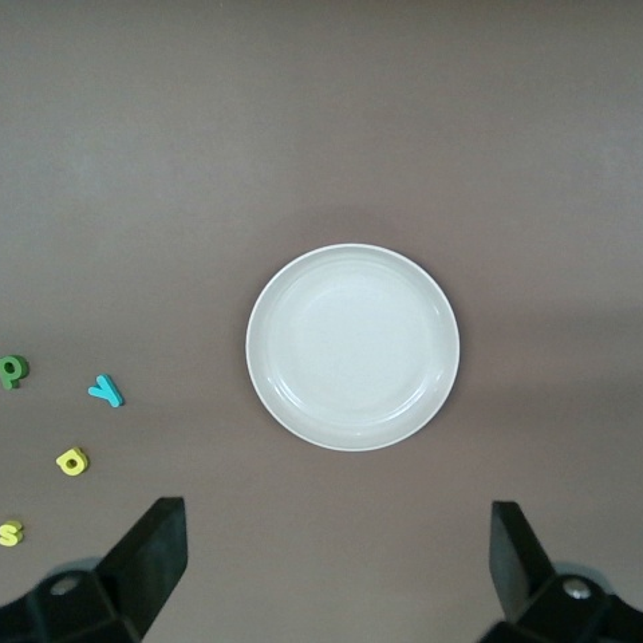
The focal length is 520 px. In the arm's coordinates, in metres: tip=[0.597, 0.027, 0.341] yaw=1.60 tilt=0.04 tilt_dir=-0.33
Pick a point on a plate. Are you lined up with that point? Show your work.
Plate: pixel (354, 340)
Spot straight below the gripper: (367, 331)
Error right in the image ~ -0.012 m
Error up in the image ~ -0.010 m
Image right, in the arm's axes = (cos(yaw), sin(yaw)) = (cos(1.60), sin(1.60)) = (-0.029, 1.000)
Image up, in the arm's axes = (-sin(yaw), cos(yaw)) = (-1.000, -0.029)
Move = error right * image right + error up * image up = -0.012 * (-0.029, 1.000) + (-0.010) * (-1.000, -0.029) = (0.010, -0.012) m
Target = tip + move = (0.597, 0.027) + (0.010, -0.012) = (0.607, 0.015) m
Distance to move = sqrt(0.010**2 + (-0.012)**2) = 0.016 m
Lined up (within 0.02 m)? 0.016 < 0.02, so yes
